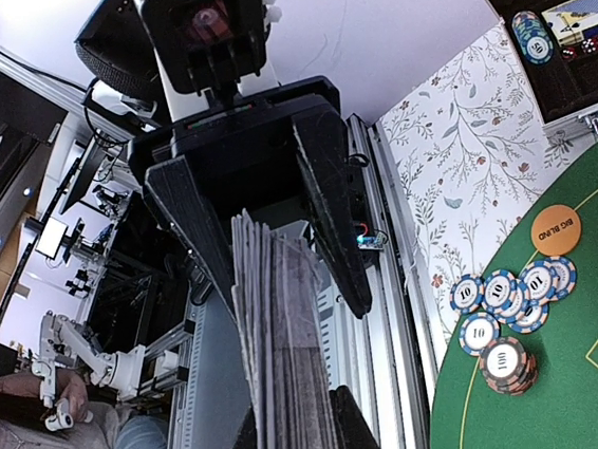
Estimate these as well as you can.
Given the spot at (217,37) and the spot at (404,201), return the one closer to the camera.
Answer: the spot at (217,37)
Given the spot at (85,310) and the spot at (449,105), return the one closer to the camera.
Answer: the spot at (449,105)
Given the spot at (286,301) and the spot at (447,157), return the one closer to the camera.
Answer: the spot at (286,301)
Along the viewing direction, how far away is the spot at (19,54)?
Answer: 486 mm
